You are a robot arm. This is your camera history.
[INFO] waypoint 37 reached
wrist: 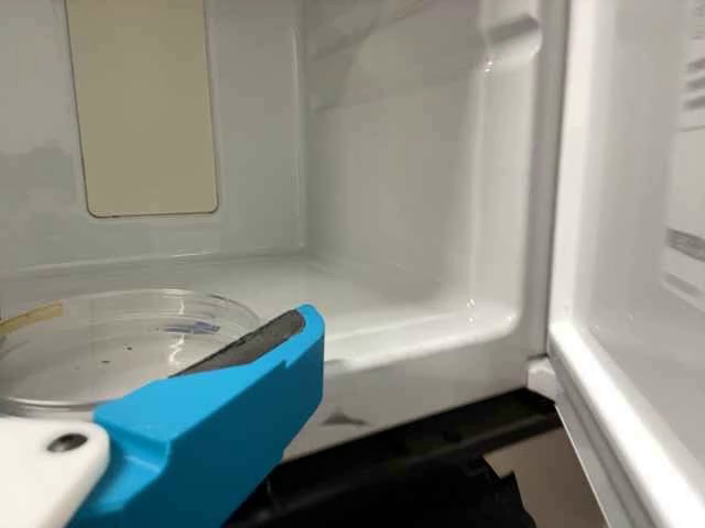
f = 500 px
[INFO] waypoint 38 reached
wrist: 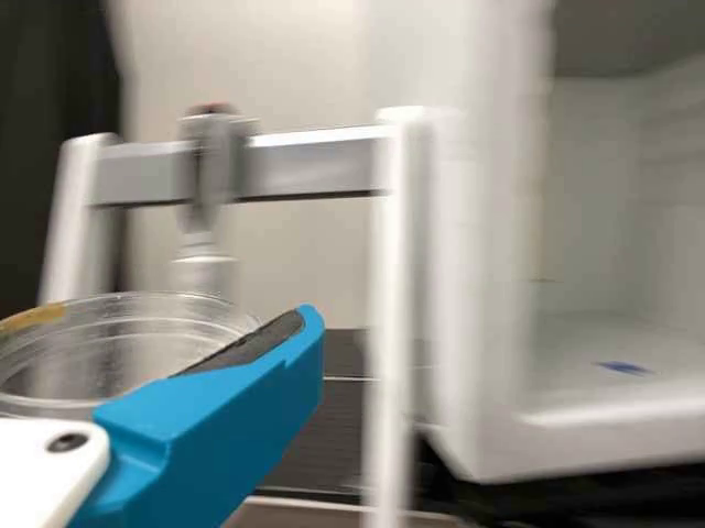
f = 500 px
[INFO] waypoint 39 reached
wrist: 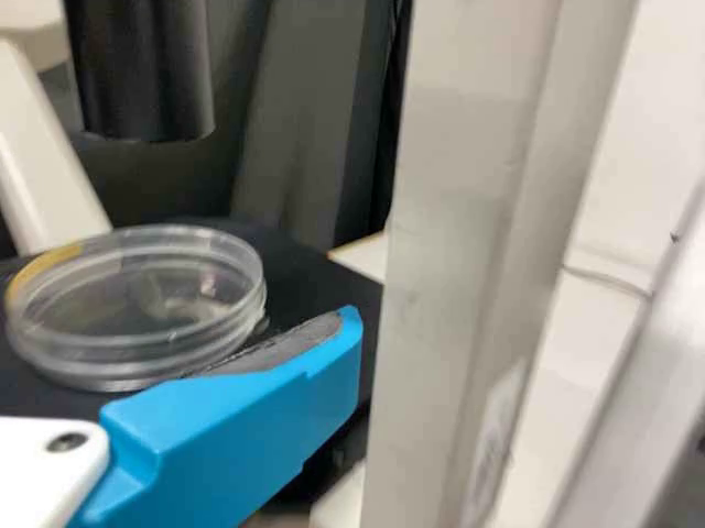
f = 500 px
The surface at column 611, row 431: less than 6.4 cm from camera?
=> no
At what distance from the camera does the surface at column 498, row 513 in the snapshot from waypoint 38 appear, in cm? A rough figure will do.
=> 28
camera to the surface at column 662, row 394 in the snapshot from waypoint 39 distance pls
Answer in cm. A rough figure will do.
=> 12
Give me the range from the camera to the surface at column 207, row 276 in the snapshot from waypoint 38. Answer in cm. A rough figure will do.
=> 33
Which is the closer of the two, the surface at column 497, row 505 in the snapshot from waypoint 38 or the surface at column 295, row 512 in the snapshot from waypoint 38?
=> surface at column 497, row 505 in the snapshot from waypoint 38
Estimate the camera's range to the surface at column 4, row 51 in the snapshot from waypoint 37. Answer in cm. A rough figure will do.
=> 29
